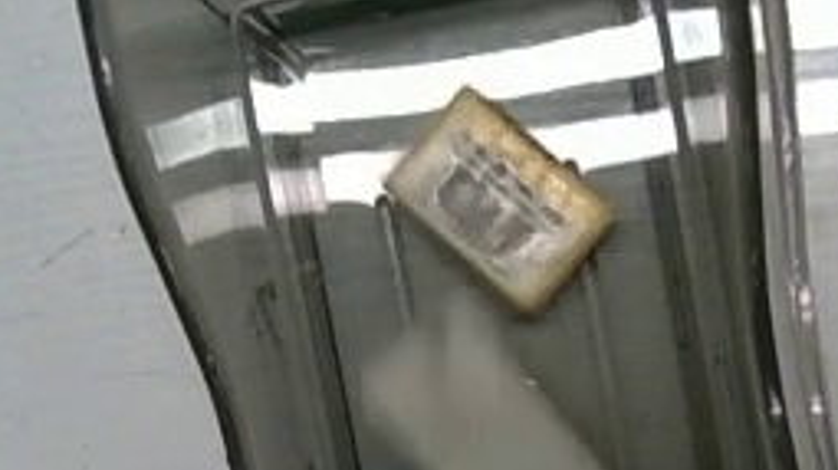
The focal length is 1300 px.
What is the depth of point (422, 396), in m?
0.22
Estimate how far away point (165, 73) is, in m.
0.17
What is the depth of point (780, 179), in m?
0.21
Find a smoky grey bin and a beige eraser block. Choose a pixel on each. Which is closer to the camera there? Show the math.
Smoky grey bin: pixel (182, 123), depth ~ 17.6 cm
Beige eraser block: pixel (501, 198), depth ~ 20.7 cm
Depths: 17.6 < 20.7
Closer: smoky grey bin
